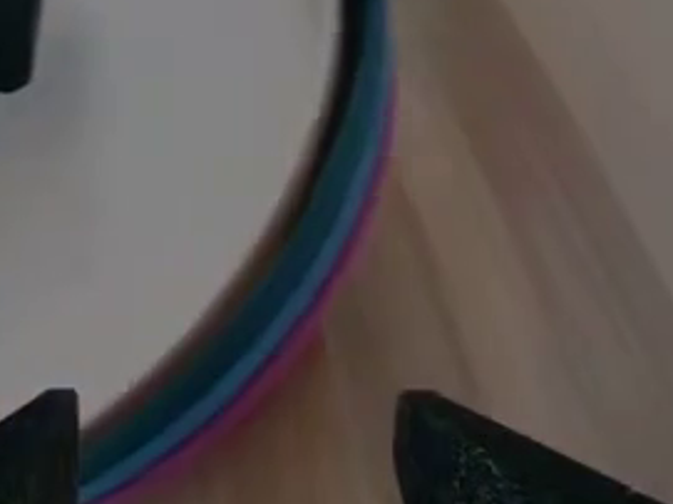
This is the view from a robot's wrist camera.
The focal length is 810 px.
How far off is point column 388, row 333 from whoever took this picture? 0.216 m
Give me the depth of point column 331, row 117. 0.155 m
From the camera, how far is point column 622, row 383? 0.197 m
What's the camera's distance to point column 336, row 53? 0.159 m
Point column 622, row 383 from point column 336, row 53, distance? 0.101 m
